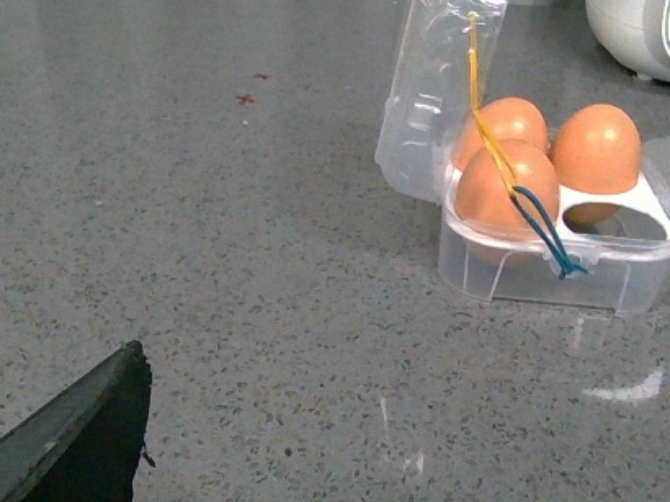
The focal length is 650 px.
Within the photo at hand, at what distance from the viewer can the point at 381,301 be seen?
26.4 cm

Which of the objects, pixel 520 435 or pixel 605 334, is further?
pixel 605 334

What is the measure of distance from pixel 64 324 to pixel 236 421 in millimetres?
83

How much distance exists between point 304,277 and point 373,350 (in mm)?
51

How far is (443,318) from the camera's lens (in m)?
0.256

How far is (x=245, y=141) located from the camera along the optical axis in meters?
0.383

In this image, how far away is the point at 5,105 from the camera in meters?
0.414

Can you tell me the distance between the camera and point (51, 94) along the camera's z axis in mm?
433

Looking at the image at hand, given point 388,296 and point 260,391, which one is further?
point 388,296

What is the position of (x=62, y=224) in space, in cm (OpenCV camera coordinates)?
(-12.5, -1.2, 30.4)

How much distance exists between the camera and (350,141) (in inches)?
15.26

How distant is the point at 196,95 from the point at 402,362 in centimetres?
27.6

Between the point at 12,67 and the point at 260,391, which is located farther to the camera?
the point at 12,67

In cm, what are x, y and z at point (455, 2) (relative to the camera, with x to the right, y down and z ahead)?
(4.5, -9.4, 24.1)

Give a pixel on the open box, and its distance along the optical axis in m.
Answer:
(509,268), 0.253 m

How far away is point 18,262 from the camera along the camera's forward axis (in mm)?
279

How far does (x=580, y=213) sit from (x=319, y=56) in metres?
0.304

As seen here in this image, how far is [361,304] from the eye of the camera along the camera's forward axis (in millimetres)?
261
